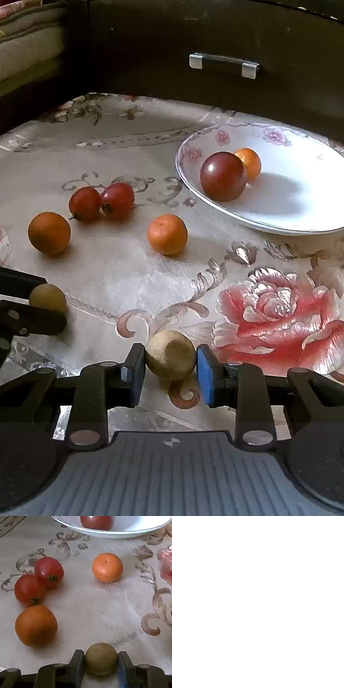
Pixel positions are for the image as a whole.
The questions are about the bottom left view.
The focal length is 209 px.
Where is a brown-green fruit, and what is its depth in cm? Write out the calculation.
Location: (101, 658)
Edges: (101, 642), (101, 677)
Size in pixels = 677 − 642 = 35 px
True size ≈ 2.5 cm
Distance from the camera = focal length × true size / size in pixels = 209 × 2.5 / 35 = 14.9 cm
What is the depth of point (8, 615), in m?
0.179
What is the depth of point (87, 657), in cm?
13.9
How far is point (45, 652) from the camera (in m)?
0.161
